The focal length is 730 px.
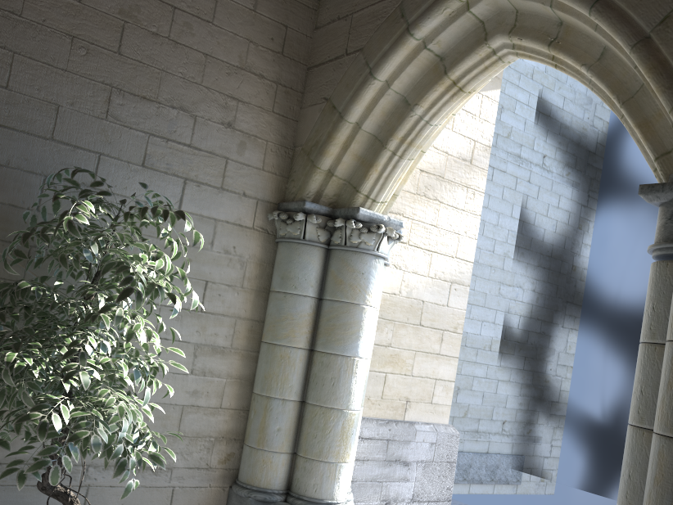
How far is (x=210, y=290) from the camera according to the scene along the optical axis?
3.15 m

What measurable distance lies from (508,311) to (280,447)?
2044 millimetres

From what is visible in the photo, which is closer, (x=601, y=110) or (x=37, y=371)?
(x=37, y=371)

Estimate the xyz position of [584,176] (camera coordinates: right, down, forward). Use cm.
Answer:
(147, -45, 435)

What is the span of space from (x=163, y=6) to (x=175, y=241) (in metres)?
1.00

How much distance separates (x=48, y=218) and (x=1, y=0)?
782 millimetres

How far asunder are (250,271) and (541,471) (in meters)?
2.15

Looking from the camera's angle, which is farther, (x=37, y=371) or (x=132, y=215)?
(x=132, y=215)

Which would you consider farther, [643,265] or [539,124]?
[539,124]

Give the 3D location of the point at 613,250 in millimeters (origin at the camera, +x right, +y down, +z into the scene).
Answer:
(1556, -12, 4080)

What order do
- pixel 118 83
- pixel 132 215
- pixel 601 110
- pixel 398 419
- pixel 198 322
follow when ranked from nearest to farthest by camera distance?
1. pixel 132 215
2. pixel 118 83
3. pixel 198 322
4. pixel 398 419
5. pixel 601 110

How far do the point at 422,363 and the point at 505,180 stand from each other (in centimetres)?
376

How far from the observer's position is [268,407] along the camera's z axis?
10.2 ft

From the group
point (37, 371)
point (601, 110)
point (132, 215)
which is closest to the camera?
point (37, 371)

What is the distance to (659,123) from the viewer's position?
2.12 metres

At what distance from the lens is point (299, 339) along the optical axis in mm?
3157

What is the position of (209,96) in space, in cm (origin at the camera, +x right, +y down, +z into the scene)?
(-54, -66, 315)

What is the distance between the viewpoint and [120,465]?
2.20 metres

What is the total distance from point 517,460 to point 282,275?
2047 millimetres

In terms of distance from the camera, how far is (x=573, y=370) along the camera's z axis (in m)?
8.94

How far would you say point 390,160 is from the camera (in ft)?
10.3

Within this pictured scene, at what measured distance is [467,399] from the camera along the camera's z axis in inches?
272

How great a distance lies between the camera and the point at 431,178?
3.93 metres
